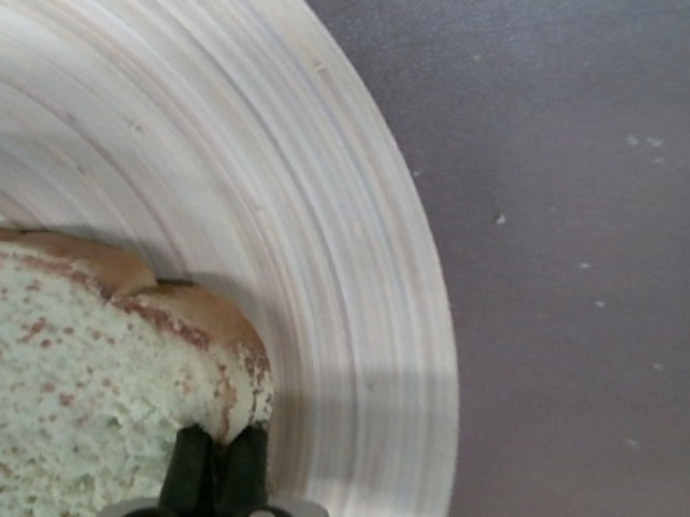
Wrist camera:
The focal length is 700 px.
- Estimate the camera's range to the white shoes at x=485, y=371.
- I can't find the white shoes in this picture.
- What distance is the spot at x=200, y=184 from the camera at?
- Depth: 6.2 inches.
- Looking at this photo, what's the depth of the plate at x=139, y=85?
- I'd estimate 5.8 inches.
